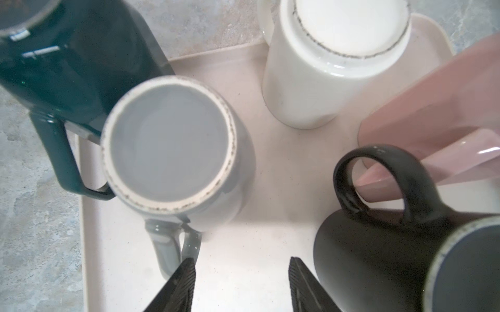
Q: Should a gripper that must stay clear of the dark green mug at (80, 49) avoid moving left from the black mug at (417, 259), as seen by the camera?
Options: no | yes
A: yes
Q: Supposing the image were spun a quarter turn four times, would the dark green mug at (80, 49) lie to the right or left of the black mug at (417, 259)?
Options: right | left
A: left
